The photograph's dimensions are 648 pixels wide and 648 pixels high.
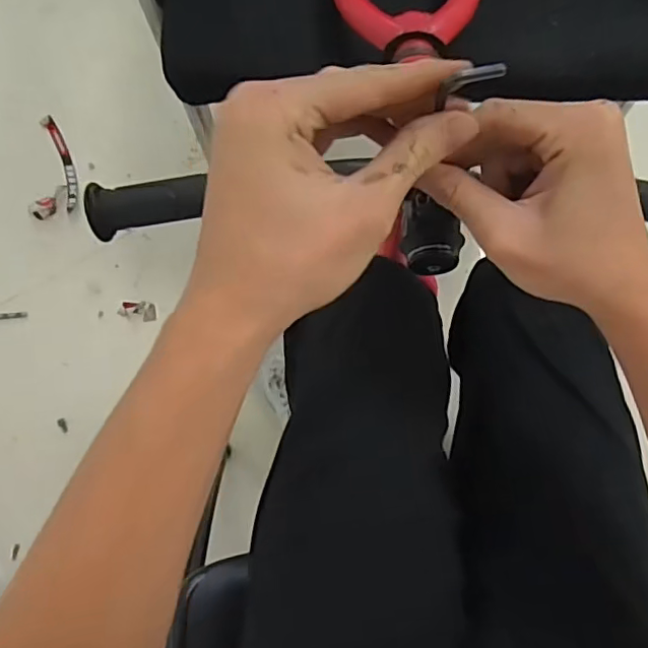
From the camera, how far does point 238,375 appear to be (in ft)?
0.739

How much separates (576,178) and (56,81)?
969 mm

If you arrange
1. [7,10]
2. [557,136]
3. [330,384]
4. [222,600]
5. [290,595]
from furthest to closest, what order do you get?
[7,10], [222,600], [330,384], [290,595], [557,136]

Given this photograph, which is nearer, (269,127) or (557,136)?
(269,127)

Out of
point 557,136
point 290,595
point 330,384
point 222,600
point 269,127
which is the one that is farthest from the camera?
point 222,600

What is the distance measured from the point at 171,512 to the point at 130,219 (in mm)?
202

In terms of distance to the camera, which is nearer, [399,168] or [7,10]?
[399,168]

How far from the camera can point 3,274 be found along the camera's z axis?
3.130 feet

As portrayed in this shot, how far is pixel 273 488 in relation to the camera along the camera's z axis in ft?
1.419

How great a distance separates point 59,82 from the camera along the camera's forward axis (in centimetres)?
96.9

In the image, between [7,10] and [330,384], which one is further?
[7,10]

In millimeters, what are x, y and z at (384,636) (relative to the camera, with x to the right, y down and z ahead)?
(41, 202, 386)

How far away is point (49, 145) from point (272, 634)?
85.7 centimetres

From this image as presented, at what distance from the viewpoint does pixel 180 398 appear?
0.216 metres

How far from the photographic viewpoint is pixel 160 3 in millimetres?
520

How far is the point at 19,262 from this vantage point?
0.952m

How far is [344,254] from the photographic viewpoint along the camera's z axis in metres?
0.218

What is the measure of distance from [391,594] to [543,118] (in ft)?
1.042

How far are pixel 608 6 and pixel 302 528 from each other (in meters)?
0.493

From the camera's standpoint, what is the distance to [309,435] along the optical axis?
434mm

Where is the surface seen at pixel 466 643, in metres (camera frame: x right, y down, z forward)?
(0.096, 0.210, 0.387)

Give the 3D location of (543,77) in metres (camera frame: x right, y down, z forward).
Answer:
(0.190, -0.212, 0.478)

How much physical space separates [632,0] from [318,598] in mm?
540
